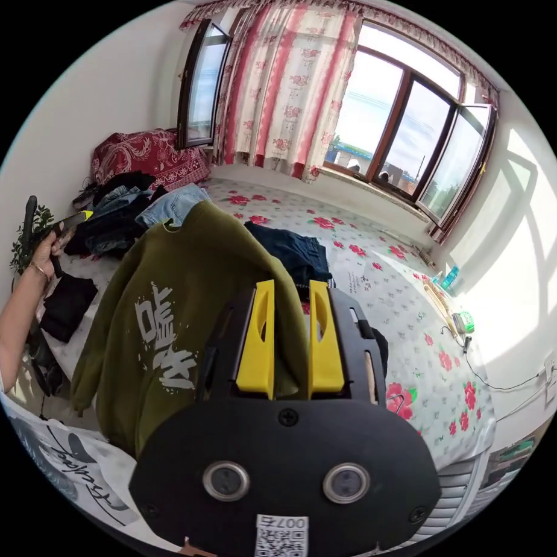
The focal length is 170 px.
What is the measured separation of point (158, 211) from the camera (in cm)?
48.2

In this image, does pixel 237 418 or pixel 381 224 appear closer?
pixel 237 418

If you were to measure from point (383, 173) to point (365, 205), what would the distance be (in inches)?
17.78

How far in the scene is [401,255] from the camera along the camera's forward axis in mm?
1297

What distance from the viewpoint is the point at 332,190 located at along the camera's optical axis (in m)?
1.439

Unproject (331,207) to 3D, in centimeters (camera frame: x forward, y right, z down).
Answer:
(152.8, 51.7, -69.5)

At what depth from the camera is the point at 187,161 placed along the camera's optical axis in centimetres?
119.1

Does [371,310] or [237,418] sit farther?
[371,310]

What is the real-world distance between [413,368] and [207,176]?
2.168 m

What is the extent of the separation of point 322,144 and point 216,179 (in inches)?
43.15

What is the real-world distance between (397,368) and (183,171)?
2.012 metres

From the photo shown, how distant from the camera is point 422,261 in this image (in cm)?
134.8

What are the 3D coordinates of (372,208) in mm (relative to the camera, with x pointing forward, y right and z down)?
(1447, 922, -703)

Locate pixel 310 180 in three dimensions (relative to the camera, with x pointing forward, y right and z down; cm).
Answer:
(136.8, 28.0, -88.2)

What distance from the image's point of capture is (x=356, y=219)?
1.541 m

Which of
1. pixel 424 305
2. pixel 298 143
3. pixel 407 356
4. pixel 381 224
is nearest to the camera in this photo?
pixel 407 356

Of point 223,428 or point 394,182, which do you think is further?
point 394,182

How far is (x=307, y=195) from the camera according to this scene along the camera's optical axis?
153.9cm

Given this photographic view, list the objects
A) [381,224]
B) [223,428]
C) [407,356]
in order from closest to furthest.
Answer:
[223,428] < [407,356] < [381,224]

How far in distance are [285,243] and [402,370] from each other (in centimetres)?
76.2

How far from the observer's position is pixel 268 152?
127.1cm

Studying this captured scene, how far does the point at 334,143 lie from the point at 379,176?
0.575 metres

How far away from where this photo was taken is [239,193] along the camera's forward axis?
1407 millimetres
